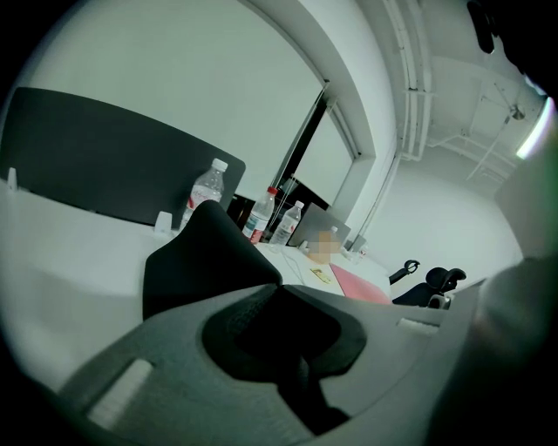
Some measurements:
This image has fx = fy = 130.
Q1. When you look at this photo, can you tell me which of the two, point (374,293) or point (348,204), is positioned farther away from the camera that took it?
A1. point (348,204)

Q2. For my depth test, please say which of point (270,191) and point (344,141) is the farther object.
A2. point (344,141)

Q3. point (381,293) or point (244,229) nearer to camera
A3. point (244,229)

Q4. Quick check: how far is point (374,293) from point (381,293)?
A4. 11.3cm

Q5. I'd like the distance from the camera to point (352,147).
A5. 110.3cm

